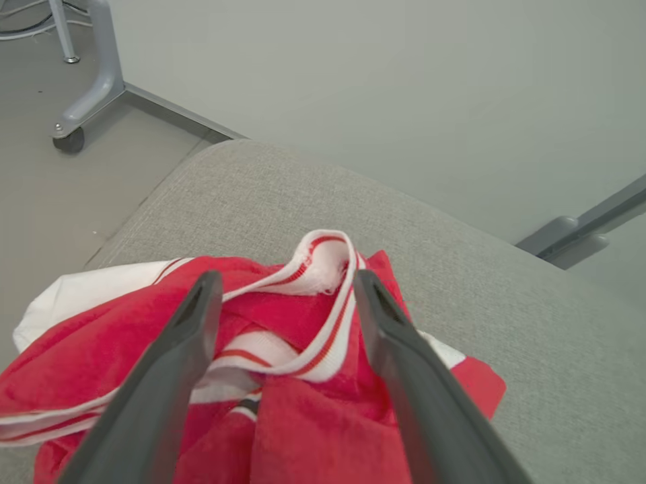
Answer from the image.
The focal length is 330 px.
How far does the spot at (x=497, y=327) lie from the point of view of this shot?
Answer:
~10.8 inches
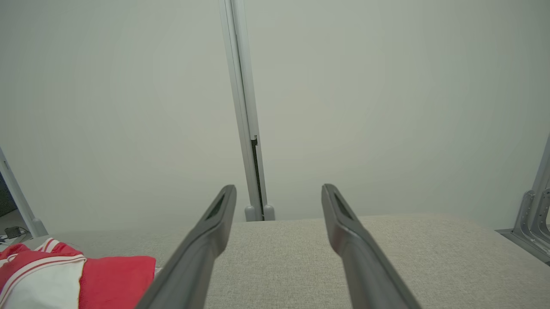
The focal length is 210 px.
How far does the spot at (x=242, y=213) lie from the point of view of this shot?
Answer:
~32.0 inches
